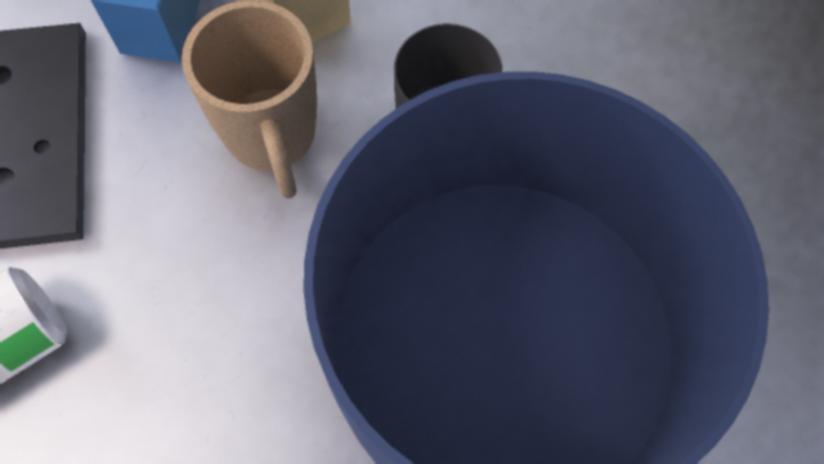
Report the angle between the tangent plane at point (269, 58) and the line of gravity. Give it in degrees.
5 deg
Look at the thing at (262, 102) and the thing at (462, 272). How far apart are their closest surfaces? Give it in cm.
3.9 cm
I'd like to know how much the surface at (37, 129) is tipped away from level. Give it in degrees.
0 deg
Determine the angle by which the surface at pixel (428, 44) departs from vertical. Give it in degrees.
1 deg
